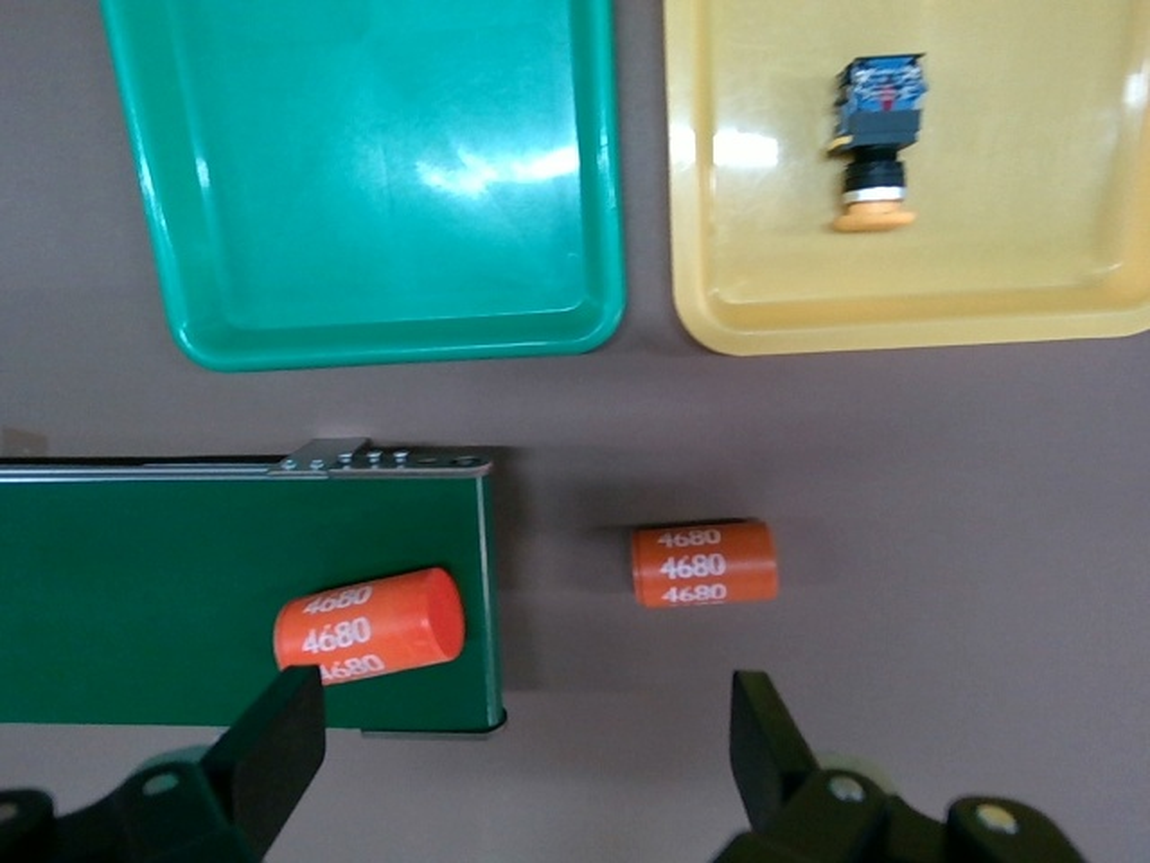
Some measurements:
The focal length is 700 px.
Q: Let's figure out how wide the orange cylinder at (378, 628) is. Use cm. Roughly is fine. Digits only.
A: 5
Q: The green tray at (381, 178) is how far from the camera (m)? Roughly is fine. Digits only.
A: 0.38
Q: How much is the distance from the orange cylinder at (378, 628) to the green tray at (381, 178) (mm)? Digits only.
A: 238
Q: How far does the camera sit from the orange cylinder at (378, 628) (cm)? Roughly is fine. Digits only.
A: 34
